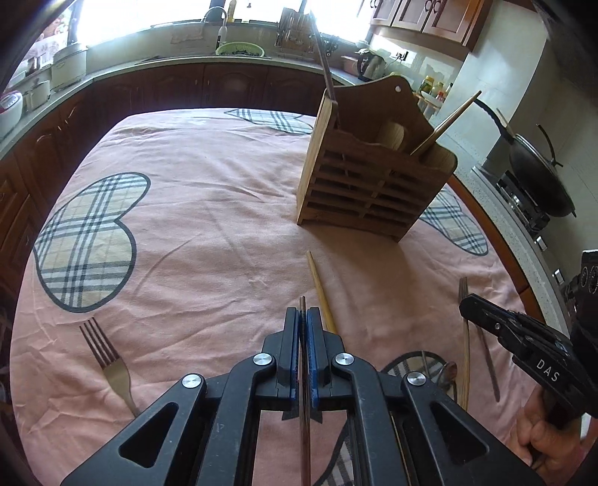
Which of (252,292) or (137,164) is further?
(137,164)

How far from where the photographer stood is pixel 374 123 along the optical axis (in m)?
0.23

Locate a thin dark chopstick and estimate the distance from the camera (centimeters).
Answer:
(303,301), 20.8 centimeters

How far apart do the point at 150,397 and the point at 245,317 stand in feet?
0.36

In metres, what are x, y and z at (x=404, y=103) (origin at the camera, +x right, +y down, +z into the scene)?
(0.120, -0.176, 0.207)

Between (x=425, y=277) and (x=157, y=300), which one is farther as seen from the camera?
(x=425, y=277)

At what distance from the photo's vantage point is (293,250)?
0.25 metres

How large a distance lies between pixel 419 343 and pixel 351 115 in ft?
0.86

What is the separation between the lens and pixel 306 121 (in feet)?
1.62

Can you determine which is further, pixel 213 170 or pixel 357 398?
pixel 213 170

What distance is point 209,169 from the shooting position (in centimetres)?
29.6

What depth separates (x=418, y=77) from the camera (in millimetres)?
1109

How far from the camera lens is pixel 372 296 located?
0.788ft

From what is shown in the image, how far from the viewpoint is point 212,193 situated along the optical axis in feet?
0.89

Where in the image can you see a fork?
(108, 359)

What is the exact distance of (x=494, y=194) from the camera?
1.374 feet

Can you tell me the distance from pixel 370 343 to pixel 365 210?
148mm

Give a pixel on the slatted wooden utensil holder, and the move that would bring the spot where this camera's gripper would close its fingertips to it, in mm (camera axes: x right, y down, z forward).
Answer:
(373,187), offset (79, -109, 103)

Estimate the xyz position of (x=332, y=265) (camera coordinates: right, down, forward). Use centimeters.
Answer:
(3.5, 1.0, 25.1)

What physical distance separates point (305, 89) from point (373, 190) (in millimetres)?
1307

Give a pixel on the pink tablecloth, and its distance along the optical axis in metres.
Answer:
[209,239], 0.229 metres
